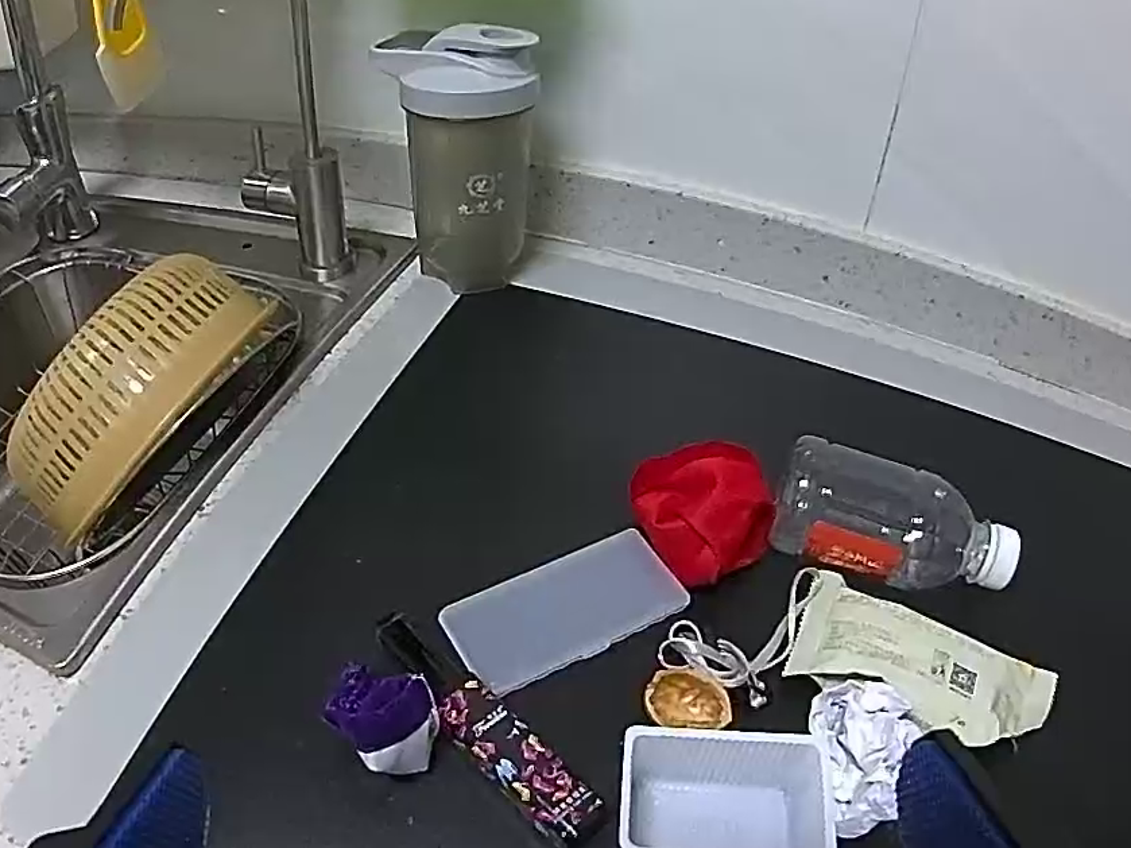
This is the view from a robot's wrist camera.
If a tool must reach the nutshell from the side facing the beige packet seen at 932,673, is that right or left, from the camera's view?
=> Right.
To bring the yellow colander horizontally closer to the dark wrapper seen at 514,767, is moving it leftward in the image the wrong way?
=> Yes.
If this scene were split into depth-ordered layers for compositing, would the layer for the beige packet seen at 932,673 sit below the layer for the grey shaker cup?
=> No.
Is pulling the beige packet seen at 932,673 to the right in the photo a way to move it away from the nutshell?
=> Yes.
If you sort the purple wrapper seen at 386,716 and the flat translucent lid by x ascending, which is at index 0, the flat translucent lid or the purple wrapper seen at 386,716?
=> The purple wrapper.
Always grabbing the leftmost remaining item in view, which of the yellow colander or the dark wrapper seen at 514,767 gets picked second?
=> The dark wrapper.
